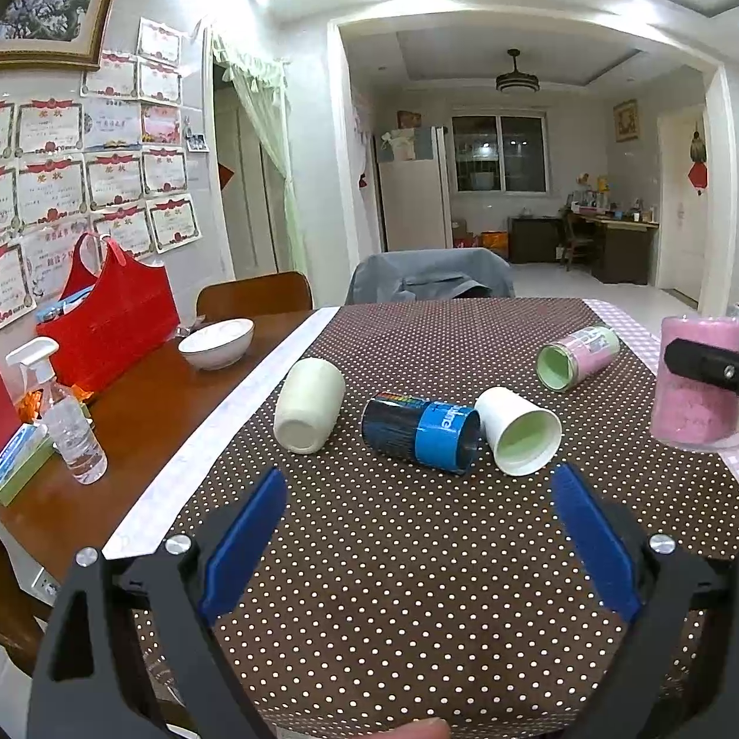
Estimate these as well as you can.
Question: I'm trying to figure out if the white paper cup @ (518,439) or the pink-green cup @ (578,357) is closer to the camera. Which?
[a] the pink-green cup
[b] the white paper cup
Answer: b

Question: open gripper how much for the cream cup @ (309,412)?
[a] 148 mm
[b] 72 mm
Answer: b

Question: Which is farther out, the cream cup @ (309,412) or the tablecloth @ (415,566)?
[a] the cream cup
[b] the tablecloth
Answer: a

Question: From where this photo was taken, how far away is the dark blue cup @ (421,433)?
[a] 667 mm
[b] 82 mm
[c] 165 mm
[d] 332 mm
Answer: d

